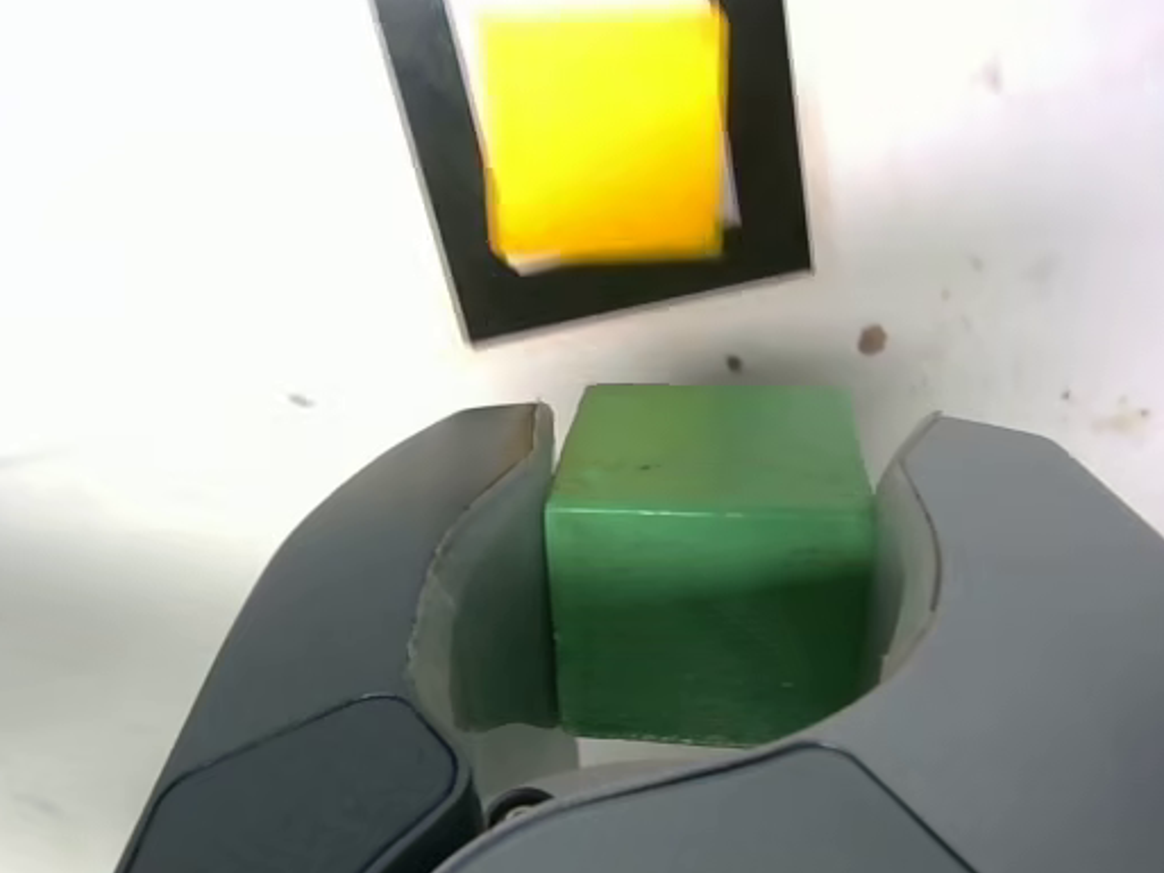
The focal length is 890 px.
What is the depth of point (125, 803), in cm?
33.5
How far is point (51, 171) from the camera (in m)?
0.232
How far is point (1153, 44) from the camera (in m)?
0.212
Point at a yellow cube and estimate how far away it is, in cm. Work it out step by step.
Pixel: (602, 103)
Endpoints: (601, 11), (610, 260)
Apparent size = √((610 - 601)² + (260 - 11)²) = 249 px
Real size ≈ 4.0 cm
Depth = focal length × real size / apparent size = 890 × 4.0 / 249 = 14.3 cm
